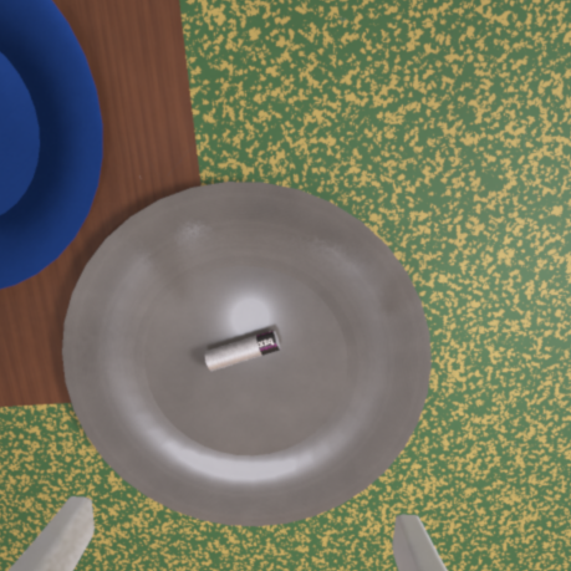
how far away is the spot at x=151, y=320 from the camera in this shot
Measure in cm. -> 27
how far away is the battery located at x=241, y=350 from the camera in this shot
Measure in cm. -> 26
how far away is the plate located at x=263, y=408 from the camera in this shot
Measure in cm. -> 28
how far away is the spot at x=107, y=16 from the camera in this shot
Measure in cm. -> 24
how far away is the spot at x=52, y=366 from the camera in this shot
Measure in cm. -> 28
